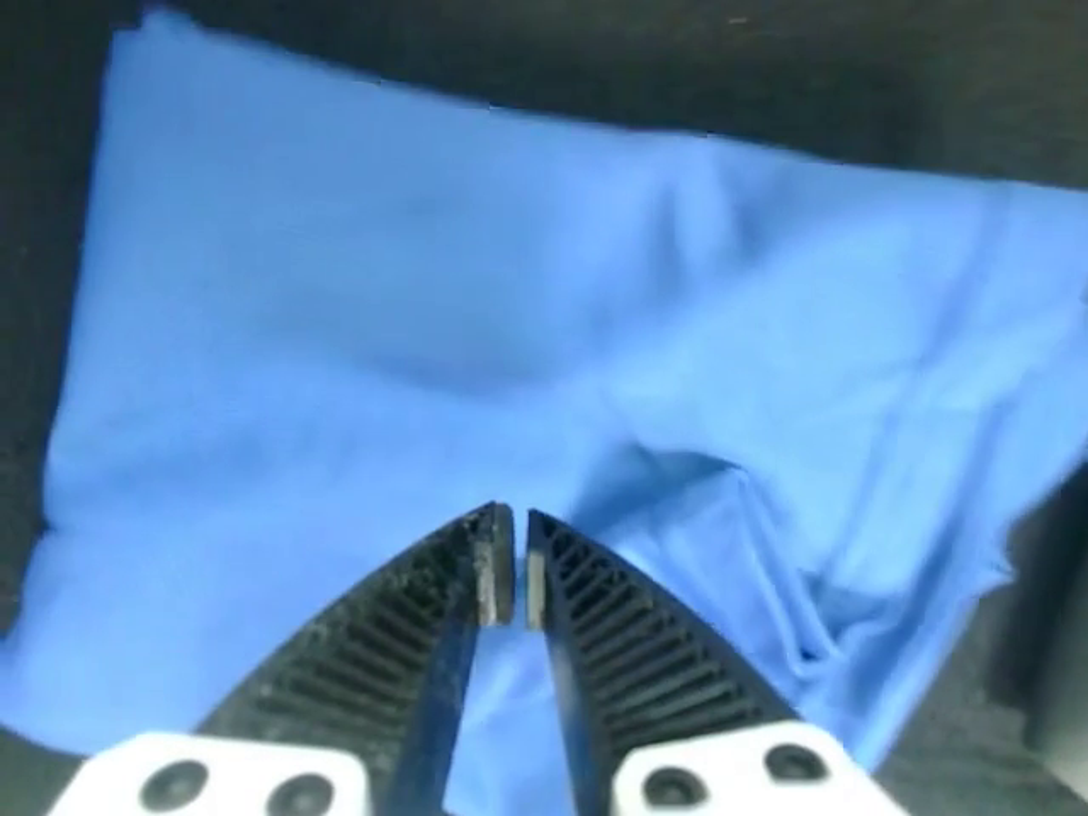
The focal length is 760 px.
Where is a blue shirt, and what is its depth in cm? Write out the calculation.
Pixel: (427, 325)
Edge pixels: (65, 372), (1003, 547)
Apparent size = √((1003 - 65)² + (547 - 372)²) = 954 px
Physical size ≈ 20.7 cm
Depth = focal length · physical size / apparent size = 760 · 20.7 / 954 = 16.5 cm
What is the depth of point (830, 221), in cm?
15.5
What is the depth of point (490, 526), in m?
0.125
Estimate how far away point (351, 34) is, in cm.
15.2
